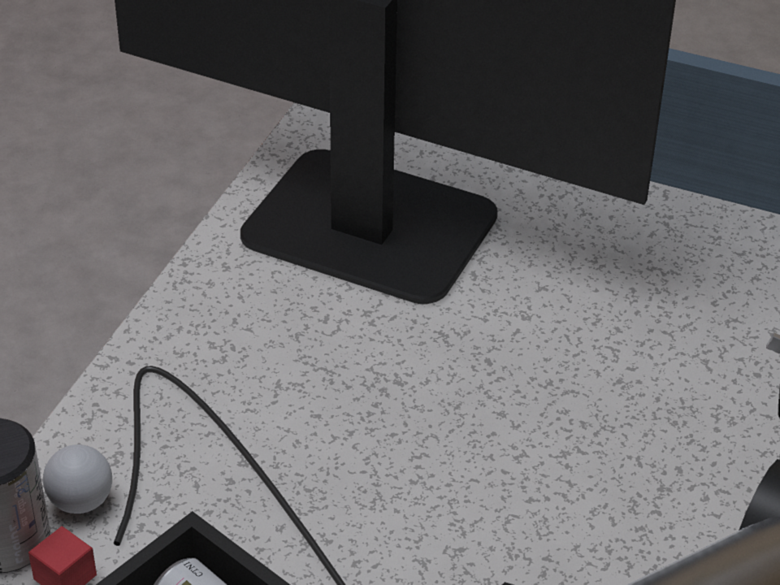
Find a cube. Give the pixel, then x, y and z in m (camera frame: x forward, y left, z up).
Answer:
[62,560], at (1.382, 0.256, -0.210)

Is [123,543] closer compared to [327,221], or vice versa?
[123,543]

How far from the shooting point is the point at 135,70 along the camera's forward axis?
3.446 metres

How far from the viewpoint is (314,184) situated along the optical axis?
5.839 feet

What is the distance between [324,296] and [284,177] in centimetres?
17.4

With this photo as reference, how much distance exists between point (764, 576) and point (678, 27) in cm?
263.2

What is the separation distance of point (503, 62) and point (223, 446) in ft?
1.359

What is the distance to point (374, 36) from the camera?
5.106 feet

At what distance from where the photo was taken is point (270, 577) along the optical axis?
4.340ft

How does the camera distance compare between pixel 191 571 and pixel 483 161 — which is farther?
pixel 483 161

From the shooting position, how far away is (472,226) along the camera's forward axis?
173.5cm

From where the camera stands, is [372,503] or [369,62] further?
[369,62]

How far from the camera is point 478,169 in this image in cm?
181.9

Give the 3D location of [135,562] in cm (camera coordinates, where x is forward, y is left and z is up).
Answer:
(133.1, 19.2, -20.4)

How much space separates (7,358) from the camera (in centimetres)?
284.0

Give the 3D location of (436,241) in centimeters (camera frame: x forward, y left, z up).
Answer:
(171.6, -4.5, 4.9)

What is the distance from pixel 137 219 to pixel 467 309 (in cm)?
154.3

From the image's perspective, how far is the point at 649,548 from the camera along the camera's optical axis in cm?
144.6
